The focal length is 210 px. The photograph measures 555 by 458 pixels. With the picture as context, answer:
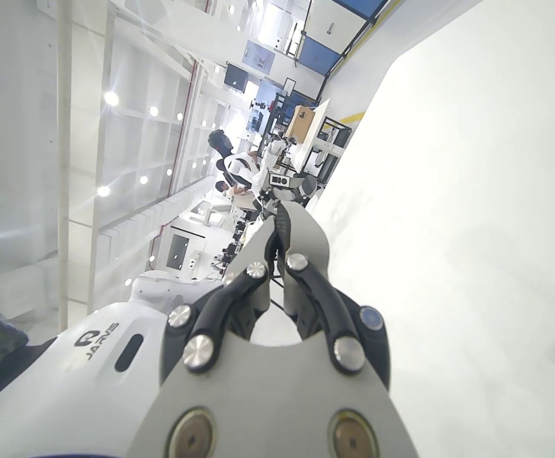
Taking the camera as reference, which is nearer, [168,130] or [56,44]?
[56,44]

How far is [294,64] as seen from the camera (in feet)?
14.965

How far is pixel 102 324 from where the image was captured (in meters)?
0.380

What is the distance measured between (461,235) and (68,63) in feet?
14.015

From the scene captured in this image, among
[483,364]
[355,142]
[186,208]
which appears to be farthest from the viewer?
[186,208]

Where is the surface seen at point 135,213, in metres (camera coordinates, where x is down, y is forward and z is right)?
(-0.115, 4.588, -3.460)

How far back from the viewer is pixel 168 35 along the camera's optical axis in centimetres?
339.0

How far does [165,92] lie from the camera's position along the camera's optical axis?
418.8cm

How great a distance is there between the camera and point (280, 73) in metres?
4.595

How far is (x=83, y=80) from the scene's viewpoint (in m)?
2.606

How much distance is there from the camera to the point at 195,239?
218.86 inches

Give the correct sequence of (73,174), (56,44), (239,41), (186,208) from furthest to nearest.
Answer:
(186,208), (239,41), (73,174), (56,44)

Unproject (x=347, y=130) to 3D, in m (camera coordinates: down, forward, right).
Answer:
(-0.998, 2.235, 0.764)

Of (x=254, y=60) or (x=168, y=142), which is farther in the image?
(x=168, y=142)

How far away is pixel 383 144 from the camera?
0.469 meters

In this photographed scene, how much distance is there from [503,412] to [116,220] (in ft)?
18.106

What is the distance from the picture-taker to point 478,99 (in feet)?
0.918

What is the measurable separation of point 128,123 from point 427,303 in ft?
16.152

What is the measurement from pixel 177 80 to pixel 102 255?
408.5 cm

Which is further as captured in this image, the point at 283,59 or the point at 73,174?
the point at 283,59

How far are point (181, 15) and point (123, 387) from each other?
4992 millimetres

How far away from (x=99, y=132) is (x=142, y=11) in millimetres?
2096

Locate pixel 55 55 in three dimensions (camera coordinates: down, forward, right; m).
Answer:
(-1.998, 2.346, -2.787)
